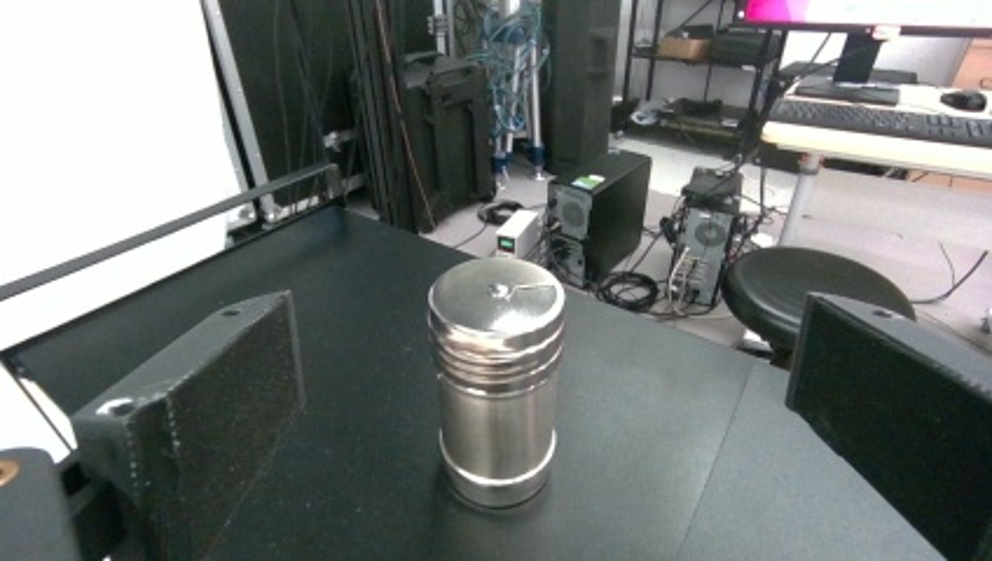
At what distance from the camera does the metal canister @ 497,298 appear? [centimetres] 14.9
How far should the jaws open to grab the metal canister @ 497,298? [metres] 0.036
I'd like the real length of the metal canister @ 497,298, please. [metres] 0.086
